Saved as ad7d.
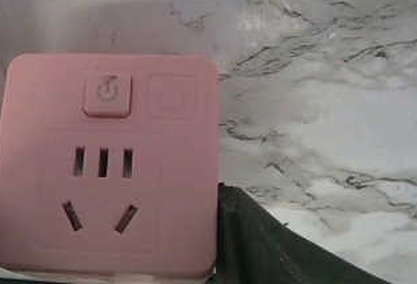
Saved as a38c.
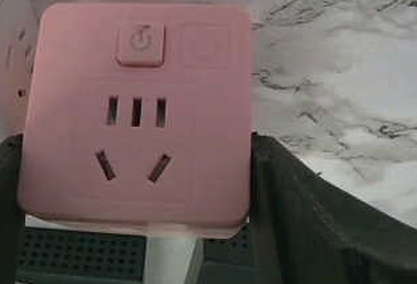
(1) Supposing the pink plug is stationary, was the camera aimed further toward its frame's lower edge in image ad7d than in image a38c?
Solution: No.
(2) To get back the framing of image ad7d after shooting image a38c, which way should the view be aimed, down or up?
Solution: Up.
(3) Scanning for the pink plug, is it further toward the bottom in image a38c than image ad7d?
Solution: No.
